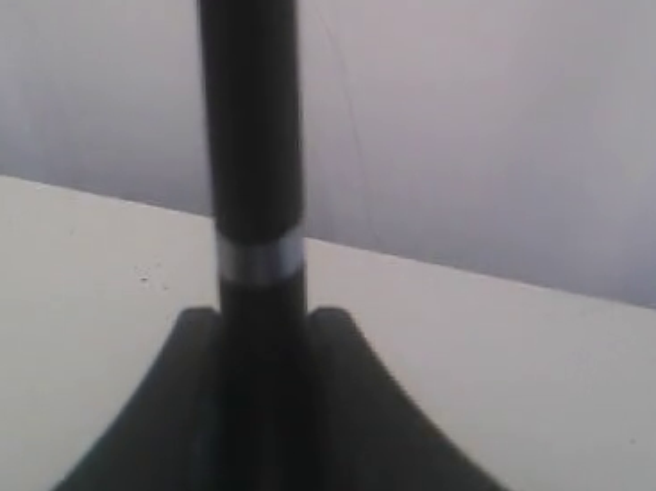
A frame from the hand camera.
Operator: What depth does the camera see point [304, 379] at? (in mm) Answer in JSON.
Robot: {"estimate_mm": 100}
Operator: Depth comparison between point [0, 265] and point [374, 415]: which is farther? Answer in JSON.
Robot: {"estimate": "point [0, 265]"}
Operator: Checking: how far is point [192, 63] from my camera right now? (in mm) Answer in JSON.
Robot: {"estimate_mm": 645}
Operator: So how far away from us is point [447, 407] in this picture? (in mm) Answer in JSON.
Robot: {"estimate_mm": 473}
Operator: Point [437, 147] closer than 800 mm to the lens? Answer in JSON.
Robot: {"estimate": true}
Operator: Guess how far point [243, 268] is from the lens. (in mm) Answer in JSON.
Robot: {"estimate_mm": 90}
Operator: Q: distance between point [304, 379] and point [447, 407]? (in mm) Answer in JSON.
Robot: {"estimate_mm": 384}
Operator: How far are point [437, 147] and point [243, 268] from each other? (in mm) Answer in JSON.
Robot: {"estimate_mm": 512}
